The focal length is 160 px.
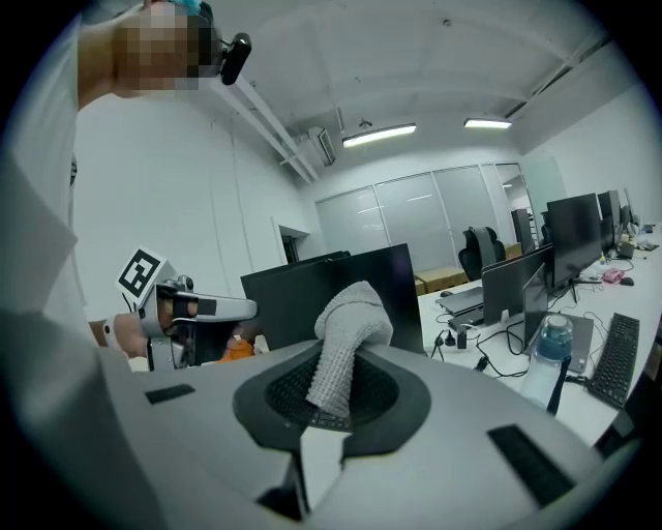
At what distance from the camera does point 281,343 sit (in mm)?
515

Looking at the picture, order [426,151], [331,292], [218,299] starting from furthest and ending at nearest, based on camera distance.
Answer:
[426,151] → [331,292] → [218,299]

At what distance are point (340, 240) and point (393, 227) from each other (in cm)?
102.5

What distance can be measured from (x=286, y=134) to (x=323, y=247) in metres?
2.000

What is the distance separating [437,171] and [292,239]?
3142mm

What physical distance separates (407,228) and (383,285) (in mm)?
2730

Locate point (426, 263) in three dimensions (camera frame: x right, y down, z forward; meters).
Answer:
(1.744, -0.014, 2.694)

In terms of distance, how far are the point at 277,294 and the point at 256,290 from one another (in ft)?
0.338

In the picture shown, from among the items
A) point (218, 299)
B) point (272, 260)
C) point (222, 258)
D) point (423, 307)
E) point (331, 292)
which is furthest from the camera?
point (272, 260)

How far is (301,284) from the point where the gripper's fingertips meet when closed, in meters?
0.366

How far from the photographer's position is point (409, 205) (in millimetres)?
2662

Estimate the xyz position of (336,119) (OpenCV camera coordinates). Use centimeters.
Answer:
(5.5, -259.2, 222.4)

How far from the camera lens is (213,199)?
1024mm

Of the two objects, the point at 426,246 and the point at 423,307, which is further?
the point at 426,246

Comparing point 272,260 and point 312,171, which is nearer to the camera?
point 272,260

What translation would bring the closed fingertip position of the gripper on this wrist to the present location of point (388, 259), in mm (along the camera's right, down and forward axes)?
(142, -65, 268)

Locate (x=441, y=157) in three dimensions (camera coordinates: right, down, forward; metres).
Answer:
(2.142, -2.121, 2.411)

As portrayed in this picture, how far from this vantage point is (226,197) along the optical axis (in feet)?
3.804

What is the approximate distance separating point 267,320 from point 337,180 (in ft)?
9.948

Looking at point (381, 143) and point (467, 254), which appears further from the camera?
point (381, 143)

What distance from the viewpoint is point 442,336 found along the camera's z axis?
551 millimetres

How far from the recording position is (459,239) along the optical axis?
8.168 feet

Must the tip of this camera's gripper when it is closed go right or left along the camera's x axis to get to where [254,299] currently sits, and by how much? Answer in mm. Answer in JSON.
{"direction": "left", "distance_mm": 284}

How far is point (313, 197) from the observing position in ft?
9.878

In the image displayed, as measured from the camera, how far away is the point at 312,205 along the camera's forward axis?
3028mm

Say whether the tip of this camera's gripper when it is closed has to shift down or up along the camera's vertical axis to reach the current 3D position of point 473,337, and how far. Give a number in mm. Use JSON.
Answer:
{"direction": "down", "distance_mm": 240}

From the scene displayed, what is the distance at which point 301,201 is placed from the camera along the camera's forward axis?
3.069 meters
